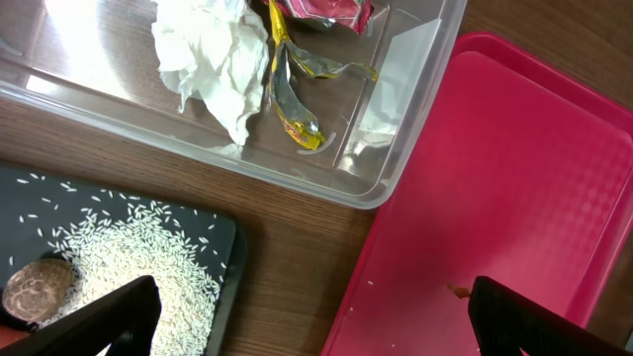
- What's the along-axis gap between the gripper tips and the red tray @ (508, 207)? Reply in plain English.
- Along the tool axis, the red tray @ (508, 207) sits beyond the tool tip by 22.0cm.
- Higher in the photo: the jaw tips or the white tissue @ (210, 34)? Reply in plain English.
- The white tissue @ (210, 34) is higher in the photo.
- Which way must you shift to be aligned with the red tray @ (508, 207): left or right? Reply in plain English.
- To bring the tool in line with the red tray @ (508, 207), nudge it right.
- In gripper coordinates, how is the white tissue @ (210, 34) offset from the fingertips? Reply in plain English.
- Using the gripper's own axes, the move from the fingertips to the white tissue @ (210, 34) is 7.5cm left, 6.5cm up and 17.7cm forward.
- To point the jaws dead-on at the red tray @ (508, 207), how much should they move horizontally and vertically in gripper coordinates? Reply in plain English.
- In the gripper's own frame, pointing the fingers straight at the red tray @ (508, 207) calls for a shift of 20.4cm right and 10.3cm down.
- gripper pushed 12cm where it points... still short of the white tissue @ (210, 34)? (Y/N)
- Y.
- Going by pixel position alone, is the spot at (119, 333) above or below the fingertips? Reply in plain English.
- In the photo, the spot at (119, 333) is below the fingertips.
